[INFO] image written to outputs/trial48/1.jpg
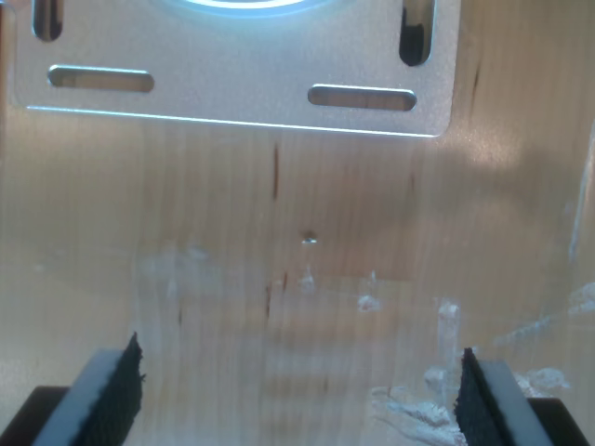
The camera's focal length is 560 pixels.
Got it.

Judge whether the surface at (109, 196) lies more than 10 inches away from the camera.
nope
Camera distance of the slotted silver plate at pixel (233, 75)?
around 6.6 inches
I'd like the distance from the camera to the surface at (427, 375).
around 7.0 inches
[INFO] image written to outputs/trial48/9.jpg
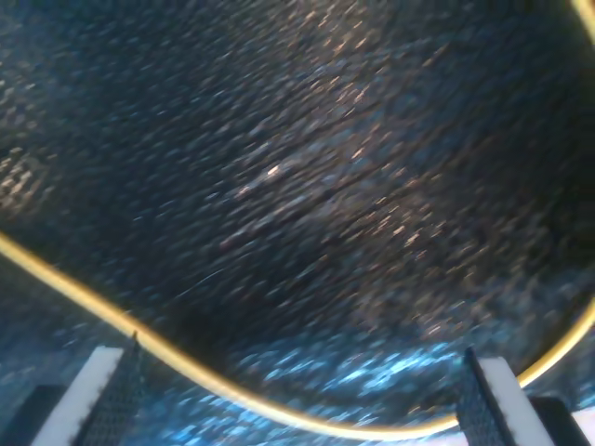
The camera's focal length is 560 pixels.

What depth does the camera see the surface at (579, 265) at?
around 12.5 inches
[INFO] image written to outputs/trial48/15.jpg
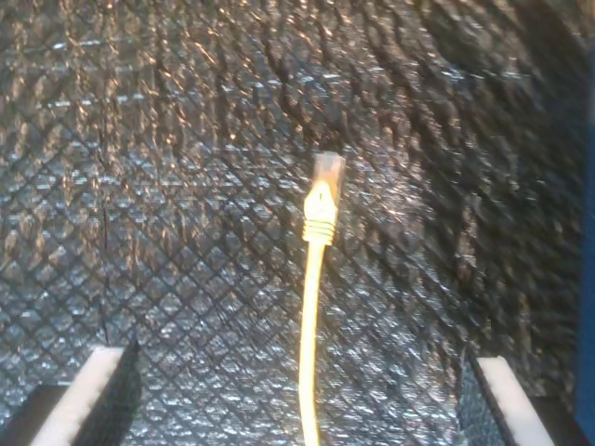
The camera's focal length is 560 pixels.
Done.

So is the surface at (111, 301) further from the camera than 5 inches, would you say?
yep
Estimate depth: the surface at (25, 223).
around 9.2 inches
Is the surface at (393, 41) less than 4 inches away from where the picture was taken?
nope
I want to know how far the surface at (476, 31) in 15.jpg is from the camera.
around 9.7 inches
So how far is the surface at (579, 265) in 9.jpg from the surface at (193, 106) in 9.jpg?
around 9.5 inches
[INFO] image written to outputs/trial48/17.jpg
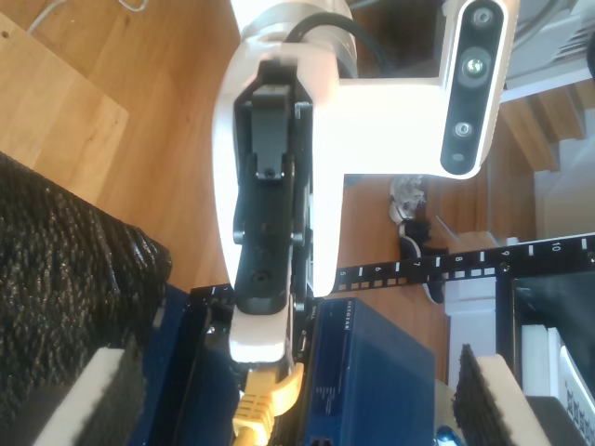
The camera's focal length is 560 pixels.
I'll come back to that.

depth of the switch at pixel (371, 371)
around 24.1 inches
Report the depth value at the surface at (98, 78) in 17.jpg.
around 69.2 inches
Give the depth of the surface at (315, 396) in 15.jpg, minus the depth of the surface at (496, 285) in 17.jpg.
-11.2 inches
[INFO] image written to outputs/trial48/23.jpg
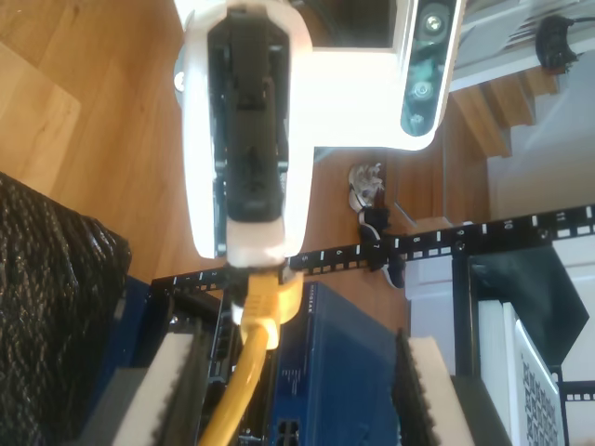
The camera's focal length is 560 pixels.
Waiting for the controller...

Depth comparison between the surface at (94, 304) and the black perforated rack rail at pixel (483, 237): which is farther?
the surface at (94, 304)
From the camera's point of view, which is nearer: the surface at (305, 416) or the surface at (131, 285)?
the surface at (305, 416)
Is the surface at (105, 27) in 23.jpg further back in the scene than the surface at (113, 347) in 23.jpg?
yep
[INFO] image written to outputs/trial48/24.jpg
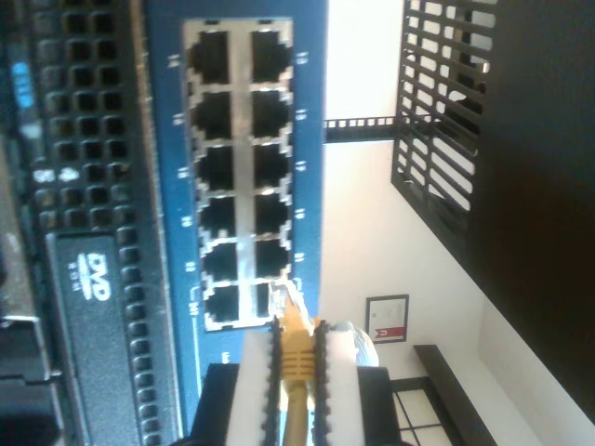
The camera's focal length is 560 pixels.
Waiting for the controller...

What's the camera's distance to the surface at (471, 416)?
around 180.2 inches
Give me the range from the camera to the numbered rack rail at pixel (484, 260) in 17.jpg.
around 21.5 inches
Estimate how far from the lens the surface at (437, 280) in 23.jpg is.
around 114.8 inches
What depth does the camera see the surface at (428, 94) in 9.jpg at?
around 13.1 inches
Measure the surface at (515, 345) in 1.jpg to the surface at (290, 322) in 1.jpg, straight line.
around 2.8 inches
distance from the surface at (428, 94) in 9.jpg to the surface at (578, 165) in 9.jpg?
around 3.7 inches
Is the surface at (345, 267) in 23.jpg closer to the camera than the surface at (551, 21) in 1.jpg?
nope
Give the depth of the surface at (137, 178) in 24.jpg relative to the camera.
around 5.4 inches
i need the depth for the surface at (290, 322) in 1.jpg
around 7.0 inches
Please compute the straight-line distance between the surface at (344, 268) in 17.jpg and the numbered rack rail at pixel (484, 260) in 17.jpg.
around 6.2 inches
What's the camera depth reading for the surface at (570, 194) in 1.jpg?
around 6.8 inches
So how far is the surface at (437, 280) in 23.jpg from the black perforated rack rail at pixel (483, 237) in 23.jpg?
around 96.5 inches
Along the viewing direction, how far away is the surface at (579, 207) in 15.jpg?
around 9.9 inches
